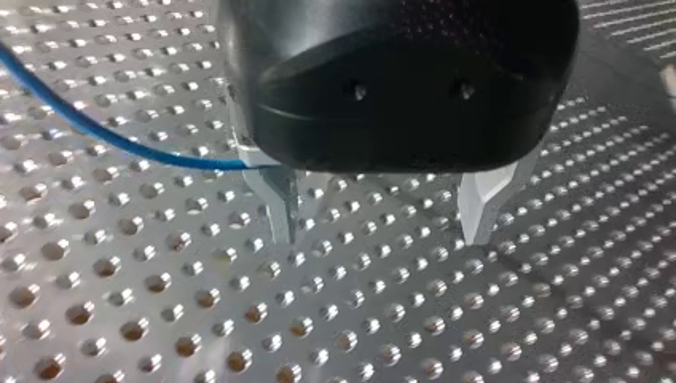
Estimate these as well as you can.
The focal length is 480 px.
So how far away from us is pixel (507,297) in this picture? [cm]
24.4
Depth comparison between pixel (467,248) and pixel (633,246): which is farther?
pixel (633,246)
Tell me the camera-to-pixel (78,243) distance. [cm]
19.1
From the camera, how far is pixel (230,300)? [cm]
19.7
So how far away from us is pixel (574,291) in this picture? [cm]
26.2
